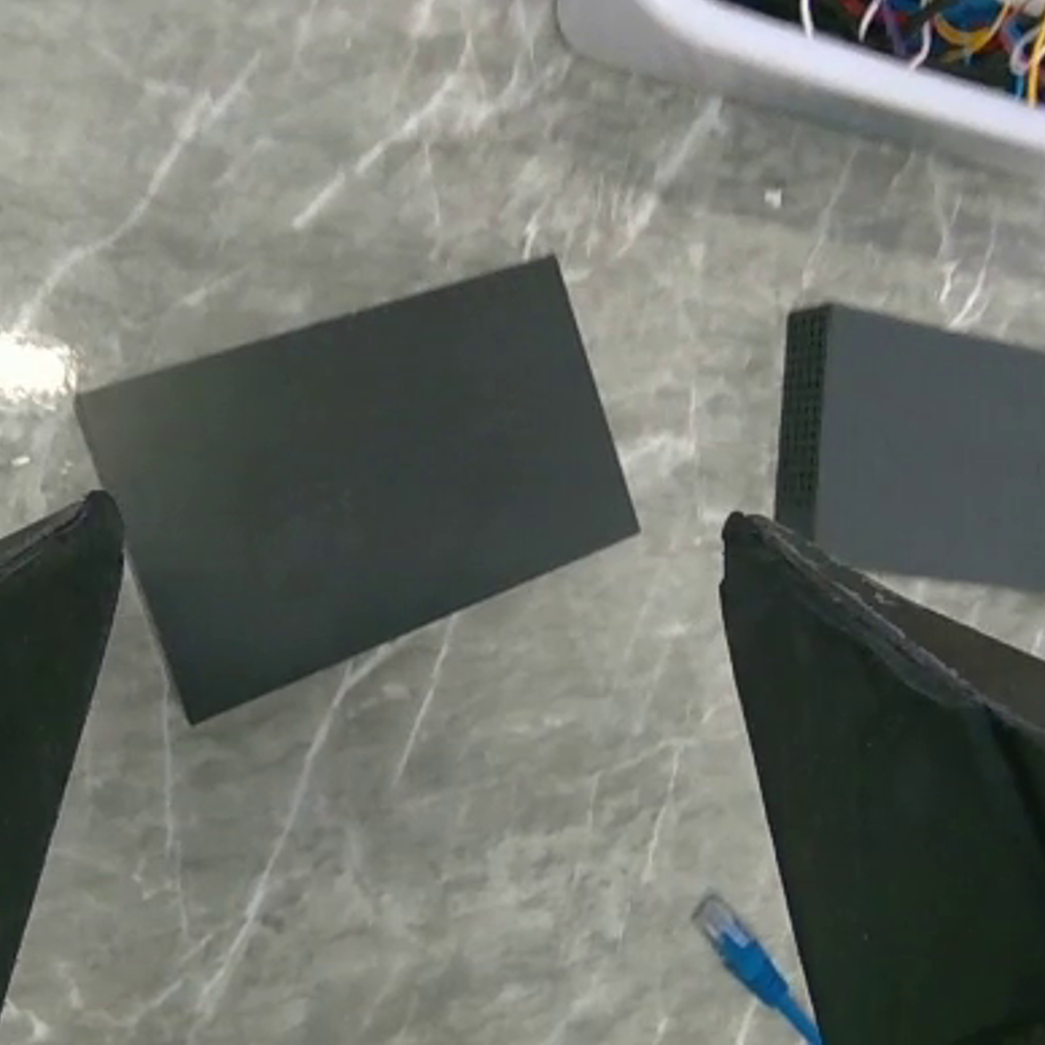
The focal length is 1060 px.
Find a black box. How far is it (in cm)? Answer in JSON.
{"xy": [944, 453], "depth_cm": 41.2}
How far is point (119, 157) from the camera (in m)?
0.325
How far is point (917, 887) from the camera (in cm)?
8.7
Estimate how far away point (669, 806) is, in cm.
38.4
